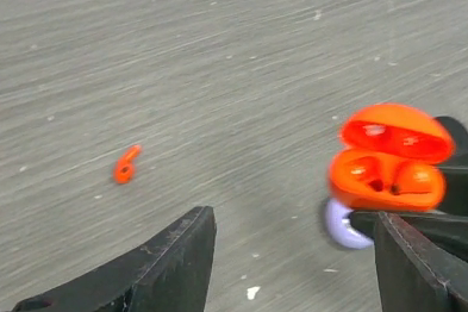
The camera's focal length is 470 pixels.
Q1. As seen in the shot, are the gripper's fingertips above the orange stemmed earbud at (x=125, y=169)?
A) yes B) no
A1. B

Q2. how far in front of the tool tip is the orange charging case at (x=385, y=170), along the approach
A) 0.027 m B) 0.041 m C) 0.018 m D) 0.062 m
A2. B

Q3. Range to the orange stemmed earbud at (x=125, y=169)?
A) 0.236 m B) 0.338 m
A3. B

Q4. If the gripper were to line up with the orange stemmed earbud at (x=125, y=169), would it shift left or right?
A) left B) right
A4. A

